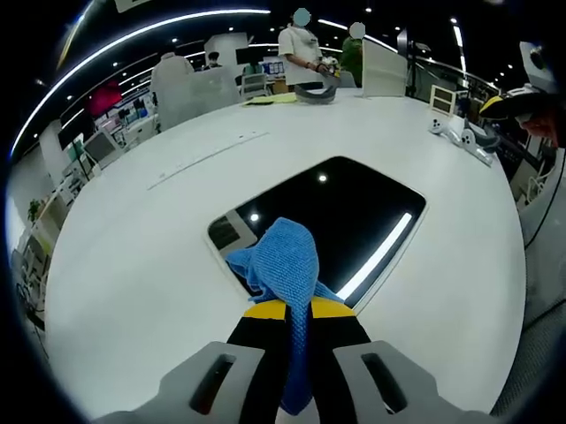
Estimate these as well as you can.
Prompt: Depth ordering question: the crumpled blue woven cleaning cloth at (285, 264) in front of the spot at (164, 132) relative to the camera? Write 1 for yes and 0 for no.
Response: 1

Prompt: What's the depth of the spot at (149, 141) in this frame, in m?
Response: The spot at (149, 141) sits about 0.595 meters away.

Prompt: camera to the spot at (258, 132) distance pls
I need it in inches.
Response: About 16.2 inches.

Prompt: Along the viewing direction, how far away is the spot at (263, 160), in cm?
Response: Maybe 30.1 centimeters.

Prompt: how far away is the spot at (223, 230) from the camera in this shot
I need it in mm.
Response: Looks like 186 millimeters.

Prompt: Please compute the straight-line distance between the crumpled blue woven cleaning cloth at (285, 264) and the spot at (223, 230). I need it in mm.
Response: Roughly 101 millimeters in a straight line.

